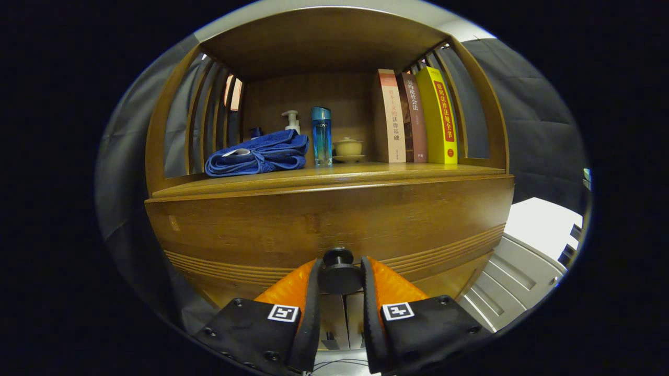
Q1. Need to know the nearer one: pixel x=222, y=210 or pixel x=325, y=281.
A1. Pretty sure it's pixel x=325, y=281.

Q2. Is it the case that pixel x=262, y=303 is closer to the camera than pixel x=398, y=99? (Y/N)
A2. Y

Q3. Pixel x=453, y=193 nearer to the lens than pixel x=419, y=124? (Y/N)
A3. Y

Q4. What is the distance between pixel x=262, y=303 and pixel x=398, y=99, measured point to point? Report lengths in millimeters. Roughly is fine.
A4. They're about 439 mm apart.

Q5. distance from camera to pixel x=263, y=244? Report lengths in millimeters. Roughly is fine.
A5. Close to 147 mm.

